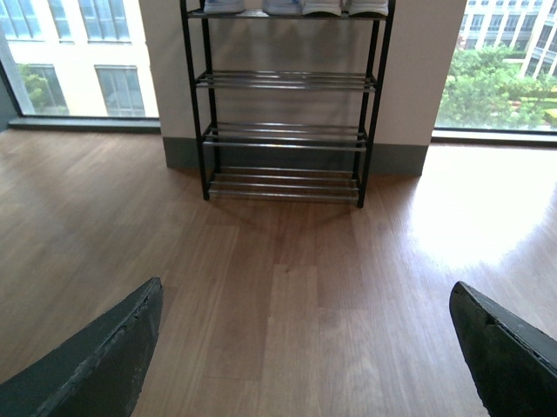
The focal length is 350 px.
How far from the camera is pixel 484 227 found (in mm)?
1000

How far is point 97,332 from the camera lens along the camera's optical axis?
74mm

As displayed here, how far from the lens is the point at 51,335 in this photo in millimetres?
687

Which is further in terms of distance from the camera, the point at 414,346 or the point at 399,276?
the point at 399,276

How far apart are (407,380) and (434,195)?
71.4 cm

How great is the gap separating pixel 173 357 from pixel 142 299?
0.638 m

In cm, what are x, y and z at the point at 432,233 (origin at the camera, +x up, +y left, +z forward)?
(-5.8, -43.6, 97.7)

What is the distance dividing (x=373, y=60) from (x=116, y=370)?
112.3cm

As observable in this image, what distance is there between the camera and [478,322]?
86 millimetres

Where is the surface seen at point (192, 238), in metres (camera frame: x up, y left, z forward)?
(-0.071, 0.237, 0.956)

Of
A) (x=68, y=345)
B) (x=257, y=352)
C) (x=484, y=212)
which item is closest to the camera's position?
(x=68, y=345)

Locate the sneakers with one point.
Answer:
(325, 7)

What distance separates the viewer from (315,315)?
2.406 feet

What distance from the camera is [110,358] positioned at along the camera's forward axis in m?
0.072

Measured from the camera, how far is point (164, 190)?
46.08 inches

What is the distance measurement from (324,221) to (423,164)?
1.576 feet

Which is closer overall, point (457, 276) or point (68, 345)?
point (68, 345)

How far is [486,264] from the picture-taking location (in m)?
0.864

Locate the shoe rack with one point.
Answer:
(284, 130)
